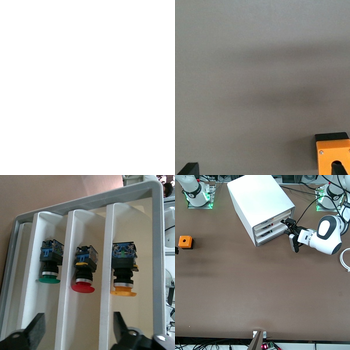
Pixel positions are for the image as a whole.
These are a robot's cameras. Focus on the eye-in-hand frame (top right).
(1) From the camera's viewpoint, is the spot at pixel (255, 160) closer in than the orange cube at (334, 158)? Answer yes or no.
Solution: no
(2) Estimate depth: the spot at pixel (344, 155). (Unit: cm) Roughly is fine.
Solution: 43 cm
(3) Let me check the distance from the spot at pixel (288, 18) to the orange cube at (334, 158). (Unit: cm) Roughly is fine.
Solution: 29 cm
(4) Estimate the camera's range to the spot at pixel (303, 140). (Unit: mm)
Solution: 505 mm
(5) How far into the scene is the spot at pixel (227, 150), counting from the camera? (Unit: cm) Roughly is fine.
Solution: 54 cm
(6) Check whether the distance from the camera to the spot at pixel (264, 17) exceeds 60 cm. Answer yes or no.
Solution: no
